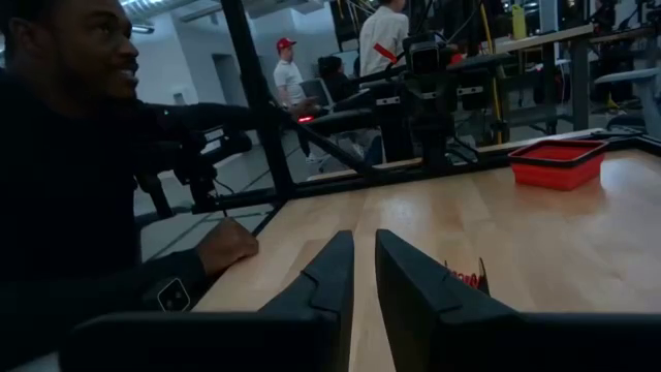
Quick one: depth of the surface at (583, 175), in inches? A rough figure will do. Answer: About 21 in from the camera.
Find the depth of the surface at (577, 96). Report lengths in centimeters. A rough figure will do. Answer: 260 cm, roughly.
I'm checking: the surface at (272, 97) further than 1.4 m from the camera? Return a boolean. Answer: False
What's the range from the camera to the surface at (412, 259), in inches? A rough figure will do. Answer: About 3 in.
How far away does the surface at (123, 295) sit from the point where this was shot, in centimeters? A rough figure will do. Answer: About 43 cm.
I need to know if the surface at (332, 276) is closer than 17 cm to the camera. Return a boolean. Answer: True
